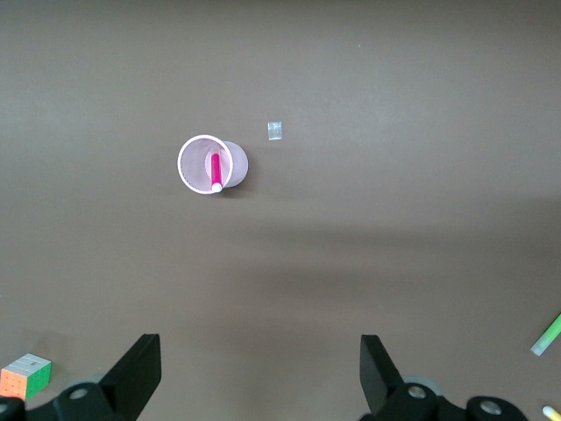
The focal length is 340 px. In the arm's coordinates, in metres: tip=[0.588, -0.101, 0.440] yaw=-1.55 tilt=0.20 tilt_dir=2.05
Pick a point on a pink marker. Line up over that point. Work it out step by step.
Pink marker: at (215, 158)
Spot straight below the gripper: (322, 205)
Gap right in the image ≈ -0.176 m
Gap up in the image ≈ 0.085 m
Image right, in the arm's axes = (cos(yaw), sin(yaw)) = (cos(-1.55), sin(-1.55)) = (0.021, -1.000)
Image up, in the arm's axes = (-sin(yaw), cos(yaw)) = (1.000, 0.021)
Move = gap right × image right + gap up × image up = -0.176 × (0.021, -1.000) + 0.085 × (1.000, 0.021) = (0.081, 0.178) m
New position = tip + move = (0.588, -0.101) + (0.081, 0.178) = (0.669, 0.077) m
Length of the move = √(0.081² + 0.178²) = 0.196 m
Lined up before moving (within 0.02 m)? 0.196 ≥ 0.02, so no
